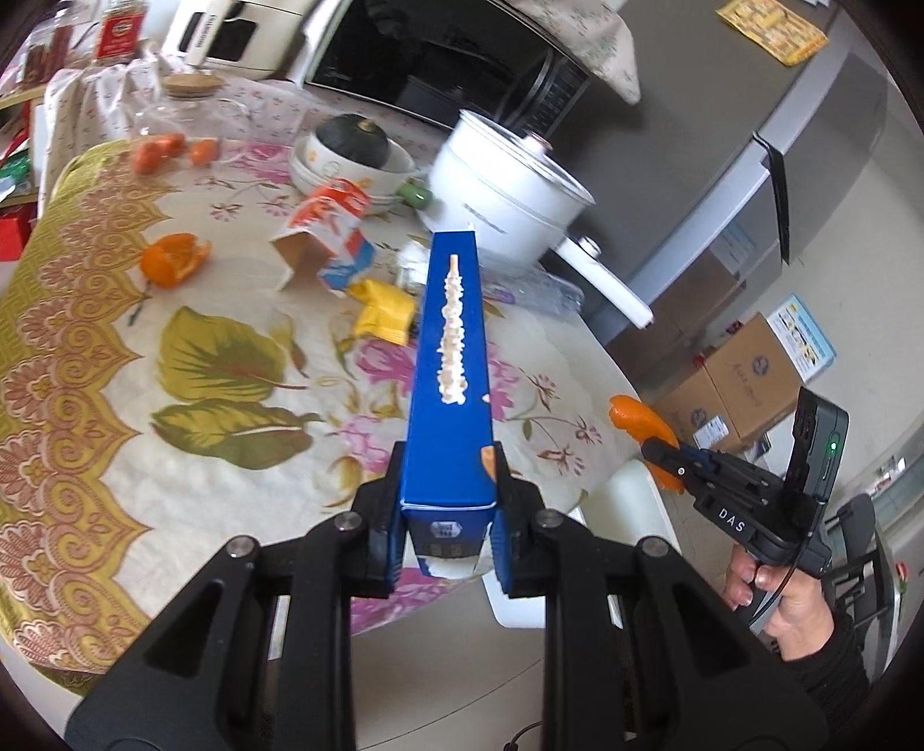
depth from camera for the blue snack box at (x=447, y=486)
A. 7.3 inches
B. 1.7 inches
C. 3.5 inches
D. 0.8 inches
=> C
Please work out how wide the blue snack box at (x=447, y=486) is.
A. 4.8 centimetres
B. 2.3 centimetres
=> B
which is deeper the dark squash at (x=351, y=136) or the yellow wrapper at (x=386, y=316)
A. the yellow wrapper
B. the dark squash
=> B
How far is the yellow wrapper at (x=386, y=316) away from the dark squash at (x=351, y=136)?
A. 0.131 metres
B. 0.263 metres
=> B
